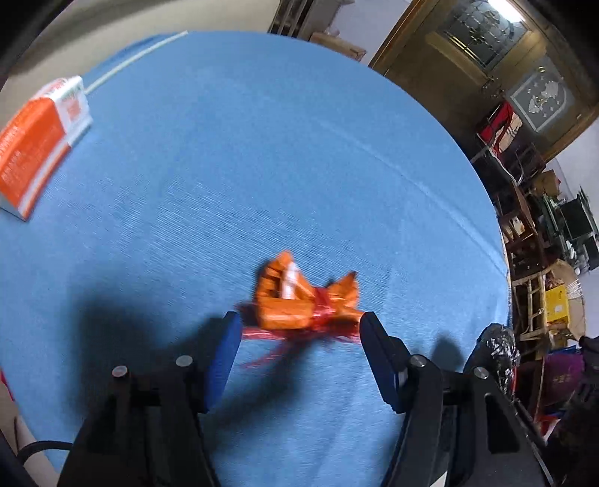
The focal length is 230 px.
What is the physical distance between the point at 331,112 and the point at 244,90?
11.4 cm

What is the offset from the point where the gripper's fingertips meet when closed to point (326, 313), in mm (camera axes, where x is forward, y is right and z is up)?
(0, 16, 2)

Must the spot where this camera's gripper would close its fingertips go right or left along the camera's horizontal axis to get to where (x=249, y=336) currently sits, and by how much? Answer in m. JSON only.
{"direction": "left", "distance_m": 0.029}

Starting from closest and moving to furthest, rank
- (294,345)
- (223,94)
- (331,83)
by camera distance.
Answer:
(294,345)
(223,94)
(331,83)

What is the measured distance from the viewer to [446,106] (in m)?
1.671

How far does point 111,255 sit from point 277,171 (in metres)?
0.145

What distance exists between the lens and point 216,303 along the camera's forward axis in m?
0.131

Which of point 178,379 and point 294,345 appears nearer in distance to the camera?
point 178,379

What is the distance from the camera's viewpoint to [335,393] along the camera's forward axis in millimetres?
133

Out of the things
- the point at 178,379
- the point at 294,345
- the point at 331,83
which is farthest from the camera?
the point at 331,83

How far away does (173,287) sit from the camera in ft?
0.411

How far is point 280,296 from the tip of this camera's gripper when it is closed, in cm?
1.5

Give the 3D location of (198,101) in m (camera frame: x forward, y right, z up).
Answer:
(0.190, -0.108, 0.167)

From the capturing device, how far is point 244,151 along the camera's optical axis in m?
0.180

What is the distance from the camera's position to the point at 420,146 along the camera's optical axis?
0.308 m

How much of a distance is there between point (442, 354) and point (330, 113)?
30.2cm

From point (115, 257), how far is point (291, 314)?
0.122 metres

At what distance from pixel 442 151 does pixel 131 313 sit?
509 millimetres

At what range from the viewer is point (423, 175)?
0.269m

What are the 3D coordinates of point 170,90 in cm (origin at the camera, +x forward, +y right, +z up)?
(18.5, -15.1, 19.5)

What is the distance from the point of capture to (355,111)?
27.6cm

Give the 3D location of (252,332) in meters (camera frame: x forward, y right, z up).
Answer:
(0.129, -0.027, -0.044)

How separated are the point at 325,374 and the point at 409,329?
0.277 feet

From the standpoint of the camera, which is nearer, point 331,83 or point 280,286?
point 280,286

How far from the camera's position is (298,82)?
263 mm

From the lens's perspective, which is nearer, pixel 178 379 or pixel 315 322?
pixel 178 379

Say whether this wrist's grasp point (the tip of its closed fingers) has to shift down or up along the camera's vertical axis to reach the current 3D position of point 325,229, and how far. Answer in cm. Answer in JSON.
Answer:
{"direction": "up", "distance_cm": 5.6}
